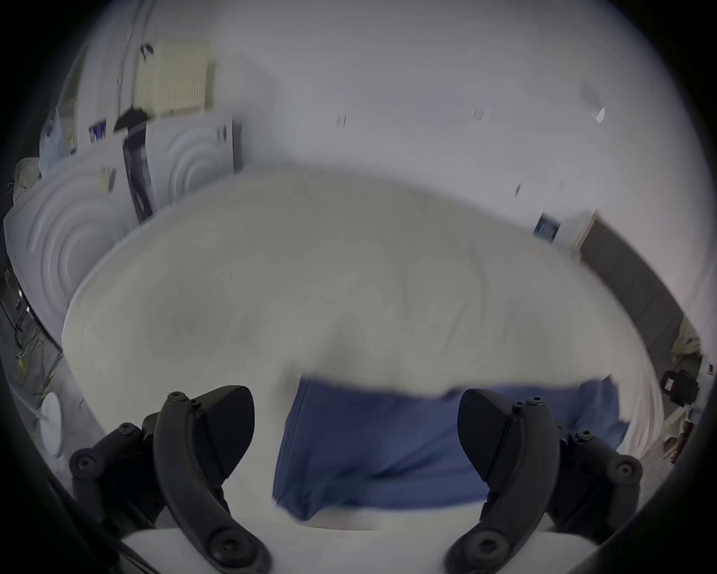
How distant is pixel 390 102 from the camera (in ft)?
2.436

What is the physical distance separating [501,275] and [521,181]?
79.0cm

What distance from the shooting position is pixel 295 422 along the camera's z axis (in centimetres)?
19.6

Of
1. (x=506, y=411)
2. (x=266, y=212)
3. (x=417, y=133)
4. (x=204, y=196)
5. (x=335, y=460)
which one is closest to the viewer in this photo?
(x=506, y=411)

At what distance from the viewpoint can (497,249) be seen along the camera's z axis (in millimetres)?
604

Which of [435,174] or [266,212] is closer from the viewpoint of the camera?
[266,212]

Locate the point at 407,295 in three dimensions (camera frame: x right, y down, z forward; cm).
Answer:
(8.5, 1.3, 36.8)

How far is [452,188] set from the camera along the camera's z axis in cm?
95.1

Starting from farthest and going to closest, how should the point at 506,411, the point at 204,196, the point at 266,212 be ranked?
1. the point at 204,196
2. the point at 266,212
3. the point at 506,411

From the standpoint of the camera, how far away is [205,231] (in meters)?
0.420

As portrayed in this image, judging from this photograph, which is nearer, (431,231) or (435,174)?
(431,231)

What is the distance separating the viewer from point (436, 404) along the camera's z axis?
0.769 ft

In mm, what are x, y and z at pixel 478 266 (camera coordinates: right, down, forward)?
(307, -56, 488)

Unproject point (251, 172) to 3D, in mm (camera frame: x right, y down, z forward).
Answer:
(-497, -534, 808)

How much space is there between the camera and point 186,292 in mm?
292

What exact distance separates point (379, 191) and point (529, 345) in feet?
2.341

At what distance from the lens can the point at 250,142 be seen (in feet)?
3.171

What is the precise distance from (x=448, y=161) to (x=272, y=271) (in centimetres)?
98.5

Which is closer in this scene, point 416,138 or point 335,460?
point 335,460

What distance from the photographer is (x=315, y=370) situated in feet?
0.814

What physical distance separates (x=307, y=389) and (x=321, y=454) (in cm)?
7.8

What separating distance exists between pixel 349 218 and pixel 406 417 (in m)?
0.477

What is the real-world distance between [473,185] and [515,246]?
438 millimetres
